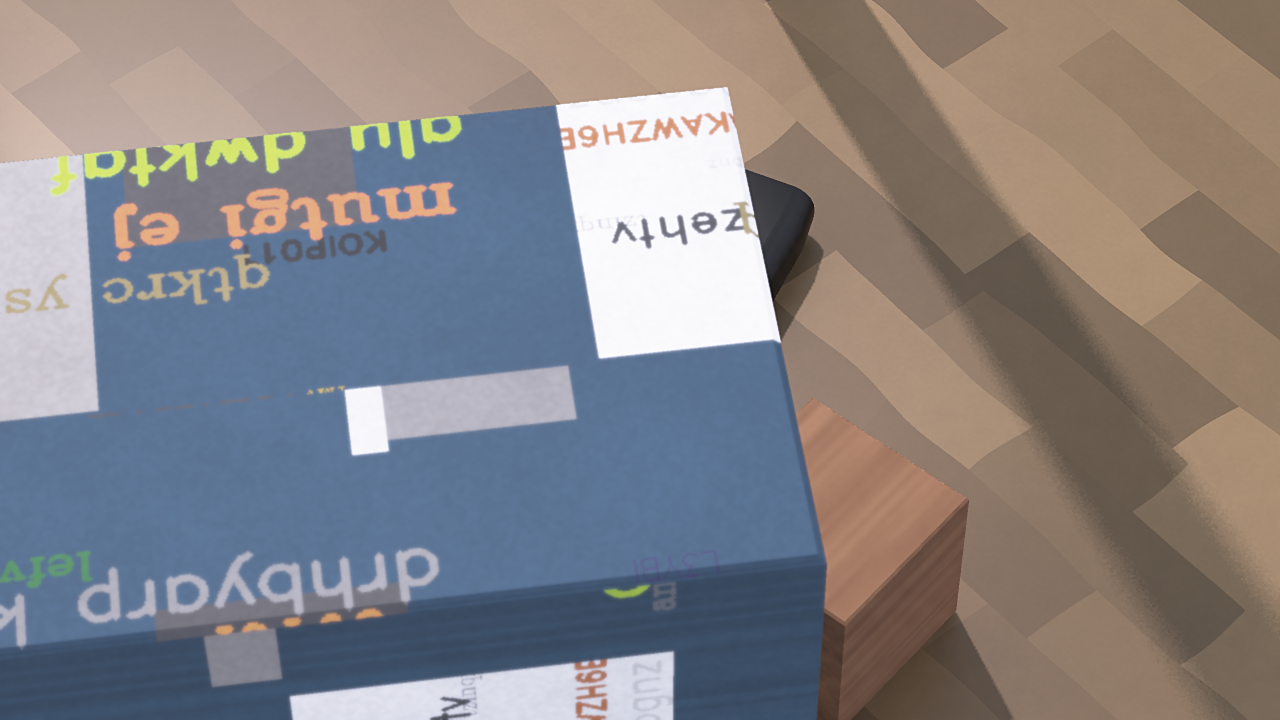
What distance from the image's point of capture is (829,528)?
1.698 ft

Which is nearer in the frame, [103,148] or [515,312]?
[515,312]

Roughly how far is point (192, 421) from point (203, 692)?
0.03 metres

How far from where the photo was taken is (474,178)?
1.272ft

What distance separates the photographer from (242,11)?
61.8 cm

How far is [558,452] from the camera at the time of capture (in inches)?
14.39

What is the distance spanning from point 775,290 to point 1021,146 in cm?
5.3

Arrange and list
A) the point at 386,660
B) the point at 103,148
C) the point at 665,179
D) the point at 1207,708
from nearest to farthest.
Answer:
the point at 386,660 < the point at 665,179 < the point at 1207,708 < the point at 103,148

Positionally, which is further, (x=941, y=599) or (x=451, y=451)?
(x=941, y=599)

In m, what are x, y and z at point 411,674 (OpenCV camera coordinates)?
(-0.022, 0.031, 0.363)

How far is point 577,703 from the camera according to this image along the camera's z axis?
37.1cm

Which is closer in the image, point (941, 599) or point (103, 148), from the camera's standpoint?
point (941, 599)

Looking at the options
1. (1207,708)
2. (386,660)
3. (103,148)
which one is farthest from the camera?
(103,148)

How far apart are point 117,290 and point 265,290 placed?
15 millimetres

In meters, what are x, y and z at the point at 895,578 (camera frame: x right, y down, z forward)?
(0.035, 0.030, 0.514)

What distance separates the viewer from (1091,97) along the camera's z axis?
0.61m

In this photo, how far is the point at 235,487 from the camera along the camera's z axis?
363mm

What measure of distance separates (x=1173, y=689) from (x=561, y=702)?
0.606ft

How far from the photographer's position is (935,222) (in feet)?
1.93

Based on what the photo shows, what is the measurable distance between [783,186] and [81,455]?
0.23 m

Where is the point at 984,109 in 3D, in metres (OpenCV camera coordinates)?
(0.056, -0.041, 0.604)

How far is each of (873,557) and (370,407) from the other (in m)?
0.16

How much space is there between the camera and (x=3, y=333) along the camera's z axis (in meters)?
0.38
